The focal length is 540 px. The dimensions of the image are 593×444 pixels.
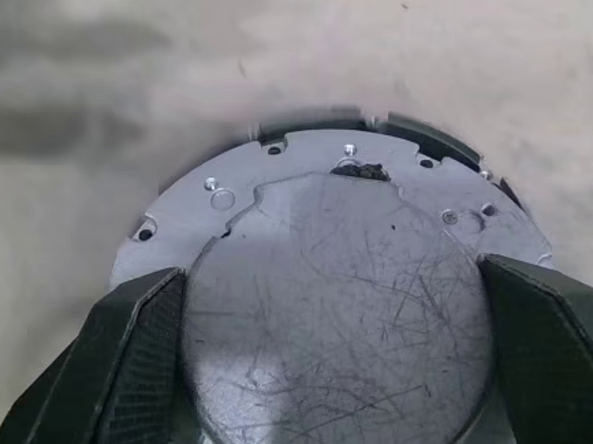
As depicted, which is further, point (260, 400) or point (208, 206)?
point (208, 206)

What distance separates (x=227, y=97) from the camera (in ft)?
0.639

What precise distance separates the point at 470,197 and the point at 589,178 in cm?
6.5

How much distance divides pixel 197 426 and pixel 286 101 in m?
0.127

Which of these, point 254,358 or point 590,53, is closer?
point 254,358

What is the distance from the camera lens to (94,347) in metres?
0.069

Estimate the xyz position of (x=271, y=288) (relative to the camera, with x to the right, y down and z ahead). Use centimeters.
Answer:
(-0.5, 1.2, 9.9)

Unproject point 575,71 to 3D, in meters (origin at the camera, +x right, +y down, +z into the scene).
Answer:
(0.095, -0.051, 0.187)

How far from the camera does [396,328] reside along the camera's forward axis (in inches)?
3.71

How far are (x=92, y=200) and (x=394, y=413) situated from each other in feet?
0.392

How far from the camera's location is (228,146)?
17.9 cm

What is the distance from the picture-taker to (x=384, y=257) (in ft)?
0.332

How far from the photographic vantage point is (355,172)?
0.388 feet

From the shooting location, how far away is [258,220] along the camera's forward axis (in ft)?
0.352

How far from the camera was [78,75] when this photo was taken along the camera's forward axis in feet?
0.683

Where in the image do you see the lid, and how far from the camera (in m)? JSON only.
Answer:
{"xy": [338, 340], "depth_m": 0.093}

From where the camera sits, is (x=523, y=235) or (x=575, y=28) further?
(x=575, y=28)

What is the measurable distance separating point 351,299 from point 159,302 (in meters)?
0.034
